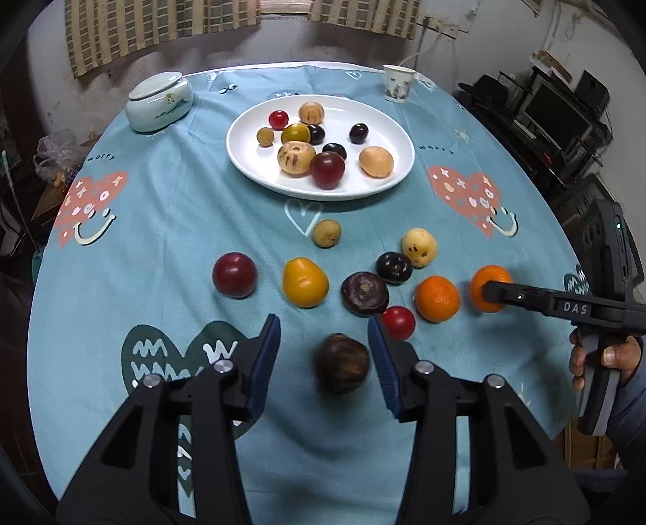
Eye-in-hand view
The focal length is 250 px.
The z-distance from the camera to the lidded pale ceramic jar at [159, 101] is 28 centimeters.
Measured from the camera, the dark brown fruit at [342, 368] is 16 centimeters away.
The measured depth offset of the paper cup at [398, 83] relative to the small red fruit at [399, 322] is 23 centimeters.
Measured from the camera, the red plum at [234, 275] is 19 centimeters away.
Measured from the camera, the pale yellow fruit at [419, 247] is 23 centimeters away.
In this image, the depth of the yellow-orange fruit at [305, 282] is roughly 19 centimeters.
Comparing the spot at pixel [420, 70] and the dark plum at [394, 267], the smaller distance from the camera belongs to the dark plum at [394, 267].
